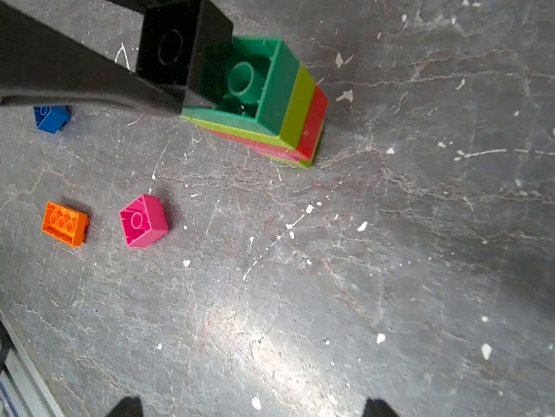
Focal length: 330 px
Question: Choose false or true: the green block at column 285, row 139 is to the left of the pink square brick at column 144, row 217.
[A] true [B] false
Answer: B

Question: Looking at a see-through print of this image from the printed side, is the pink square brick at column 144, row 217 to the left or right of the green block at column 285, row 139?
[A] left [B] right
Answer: A

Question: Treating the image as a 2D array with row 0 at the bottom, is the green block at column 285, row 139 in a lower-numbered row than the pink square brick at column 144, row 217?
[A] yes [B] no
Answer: B

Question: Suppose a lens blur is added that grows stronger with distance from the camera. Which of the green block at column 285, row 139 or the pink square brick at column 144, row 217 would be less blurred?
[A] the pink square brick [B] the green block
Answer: B

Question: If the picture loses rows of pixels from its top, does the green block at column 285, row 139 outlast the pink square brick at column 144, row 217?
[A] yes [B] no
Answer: B

